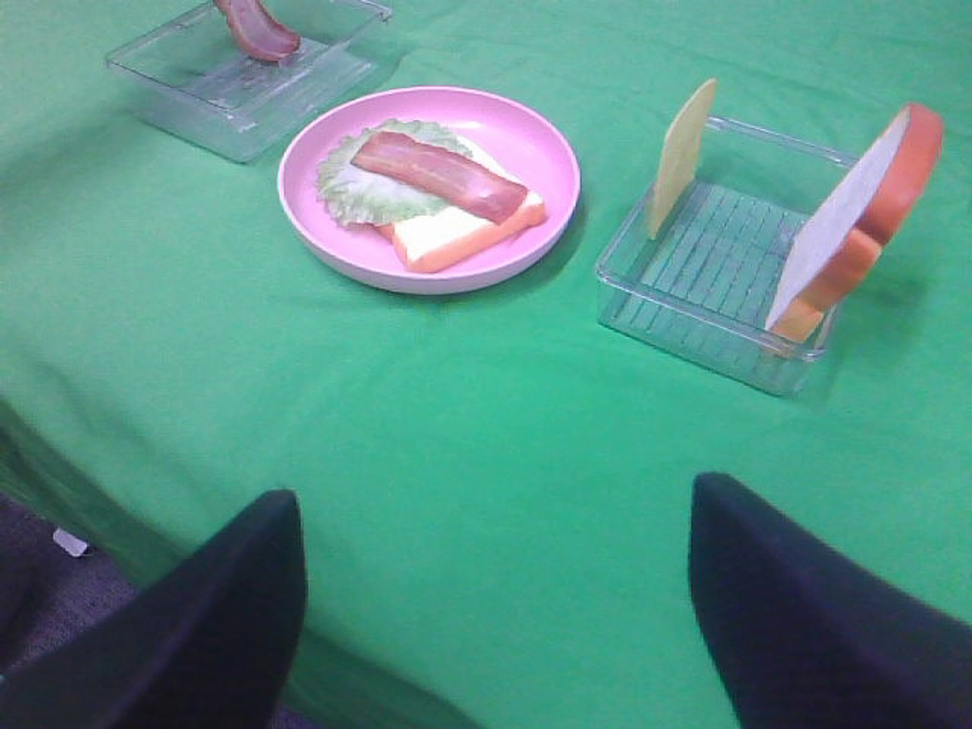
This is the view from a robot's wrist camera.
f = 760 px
L/R offset from the gripper to the bacon strip at (430, 167) (centimetres; count right as positive)	-2.9
the bacon strip at (430, 167) forward offset from the jaw tips along the gripper's pointing direction (centimetres)	42.0
